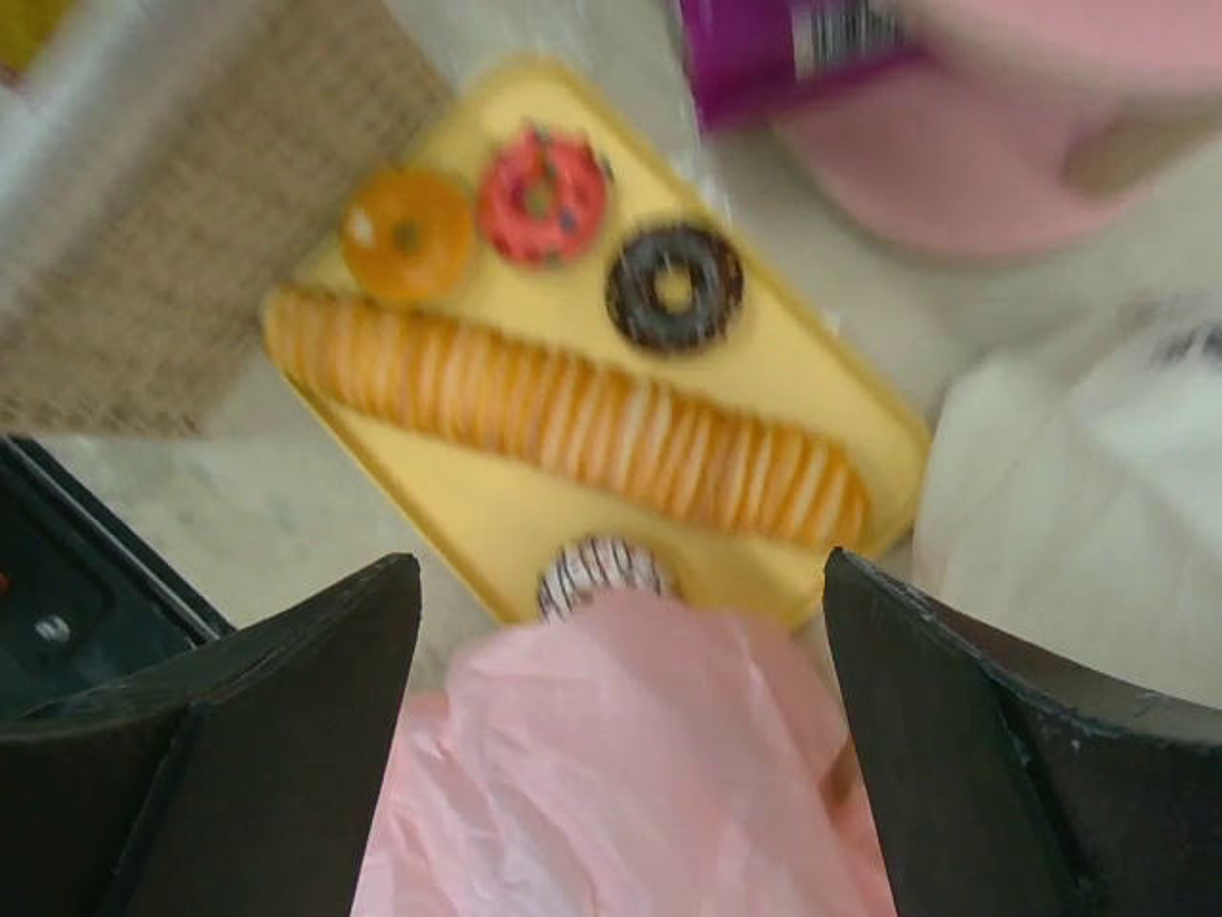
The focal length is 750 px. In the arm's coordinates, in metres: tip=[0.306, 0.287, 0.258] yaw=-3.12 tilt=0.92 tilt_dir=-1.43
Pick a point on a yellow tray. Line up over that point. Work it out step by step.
Yellow tray: at (482, 526)
Where the gripper would land: (694, 524)
Offset right in the picture ≈ -0.114 m
Offset up in the picture ≈ -0.004 m
Picture right, in the arm's axes = (cos(yaw), sin(yaw)) = (cos(-3.12), sin(-3.12)) = (-1.000, -0.022)
Picture up, in the arm's axes = (-sin(yaw), cos(yaw)) = (0.022, -1.000)
Move = offset right * picture right + offset up * picture up = -0.114 * (-1.000, -0.022) + (-0.004) * (0.022, -1.000) = (0.114, 0.007) m
New position = tip + move = (0.306, 0.287) + (0.114, 0.007) = (0.420, 0.294) m
Length of the move = sqrt(0.114^2 + 0.007^2) = 0.114 m
Already lined up (within 0.02 m)? 0.114 >= 0.02, so no
